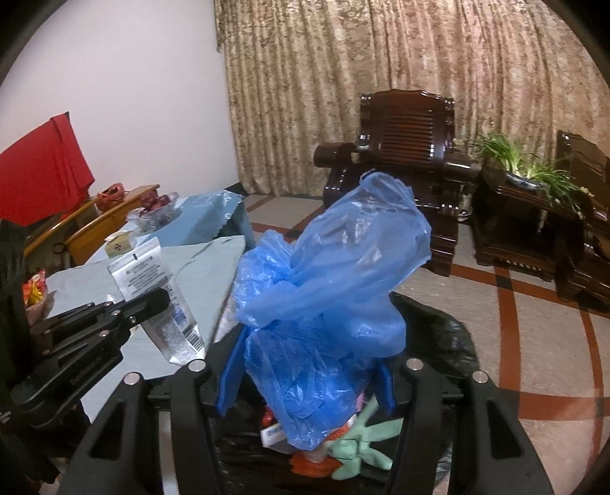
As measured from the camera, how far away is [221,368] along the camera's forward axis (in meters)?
0.075

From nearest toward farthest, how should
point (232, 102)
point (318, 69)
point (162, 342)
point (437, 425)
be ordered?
1. point (437, 425)
2. point (162, 342)
3. point (318, 69)
4. point (232, 102)

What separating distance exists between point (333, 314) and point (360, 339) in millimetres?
13

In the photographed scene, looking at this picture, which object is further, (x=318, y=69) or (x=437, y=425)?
(x=318, y=69)

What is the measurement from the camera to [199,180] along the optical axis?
2155 mm

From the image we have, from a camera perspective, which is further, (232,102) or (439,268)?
(232,102)

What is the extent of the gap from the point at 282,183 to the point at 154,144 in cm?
139.1

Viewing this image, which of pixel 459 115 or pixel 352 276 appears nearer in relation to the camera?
pixel 352 276

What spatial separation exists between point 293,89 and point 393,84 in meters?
0.939

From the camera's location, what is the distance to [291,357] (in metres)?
0.090

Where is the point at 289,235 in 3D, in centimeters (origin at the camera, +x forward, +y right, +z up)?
(166.6, -11.2, 17.6)

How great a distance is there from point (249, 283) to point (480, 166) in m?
1.782

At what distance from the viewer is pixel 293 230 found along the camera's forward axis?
1.722 m

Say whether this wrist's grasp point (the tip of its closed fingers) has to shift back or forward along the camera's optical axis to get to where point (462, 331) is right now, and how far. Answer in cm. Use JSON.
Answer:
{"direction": "forward", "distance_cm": 10.2}

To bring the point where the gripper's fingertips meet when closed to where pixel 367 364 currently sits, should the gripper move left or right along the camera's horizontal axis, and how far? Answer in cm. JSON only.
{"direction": "right", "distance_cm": 2.4}

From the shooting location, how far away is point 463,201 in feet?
4.743

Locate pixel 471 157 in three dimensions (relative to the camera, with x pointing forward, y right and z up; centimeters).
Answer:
(122.5, 116.7, 72.4)

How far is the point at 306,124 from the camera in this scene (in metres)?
1.921

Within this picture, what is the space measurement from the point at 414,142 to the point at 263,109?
1520 millimetres

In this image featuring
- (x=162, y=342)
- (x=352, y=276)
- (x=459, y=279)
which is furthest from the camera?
(x=459, y=279)

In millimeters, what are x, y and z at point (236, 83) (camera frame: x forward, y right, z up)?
(1950, -754, 1930)

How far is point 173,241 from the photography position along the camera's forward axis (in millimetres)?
695

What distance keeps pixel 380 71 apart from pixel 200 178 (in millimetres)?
1969

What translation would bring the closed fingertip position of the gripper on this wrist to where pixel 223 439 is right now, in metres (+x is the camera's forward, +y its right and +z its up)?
(0.055, -0.089, -0.155)

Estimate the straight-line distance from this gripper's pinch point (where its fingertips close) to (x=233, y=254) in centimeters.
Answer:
44.1

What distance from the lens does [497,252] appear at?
3.362 feet

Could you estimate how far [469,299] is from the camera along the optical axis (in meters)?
0.921
